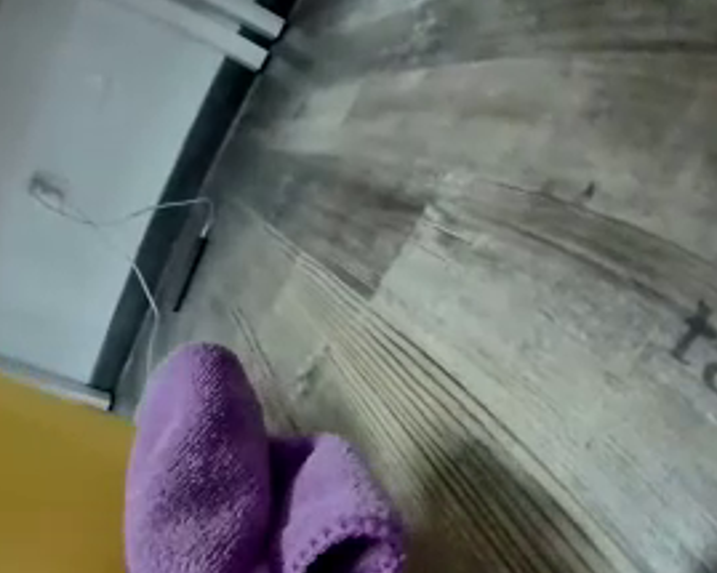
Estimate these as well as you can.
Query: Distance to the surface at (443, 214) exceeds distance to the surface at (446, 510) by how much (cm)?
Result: 9.8 cm
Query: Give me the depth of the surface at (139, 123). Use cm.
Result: 94.1 cm
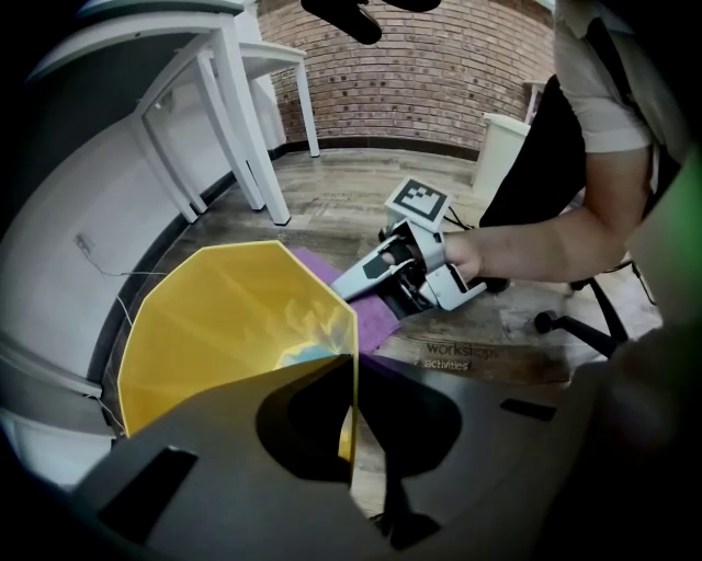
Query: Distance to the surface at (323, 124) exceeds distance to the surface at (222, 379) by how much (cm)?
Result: 90.4 cm
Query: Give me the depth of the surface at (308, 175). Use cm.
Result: 88.9 cm
